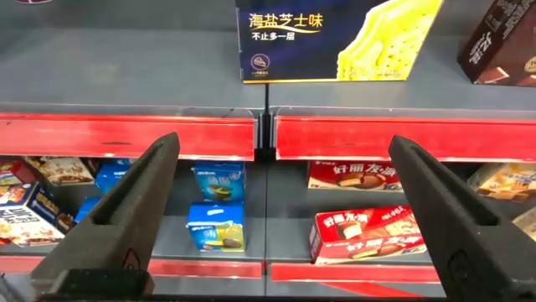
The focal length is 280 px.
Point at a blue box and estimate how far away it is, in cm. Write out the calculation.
Pixel: (214, 225)
Edges: (187, 226), (243, 226)
Apparent size = 243 - 187 = 56 px
Actual size ≈ 10.2 cm
Distance from the camera = focal length · actual size / apparent size = 280 · 10.2 / 56 = 51.0 cm
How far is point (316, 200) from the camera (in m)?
0.658
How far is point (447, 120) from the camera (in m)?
0.248
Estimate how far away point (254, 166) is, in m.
0.710
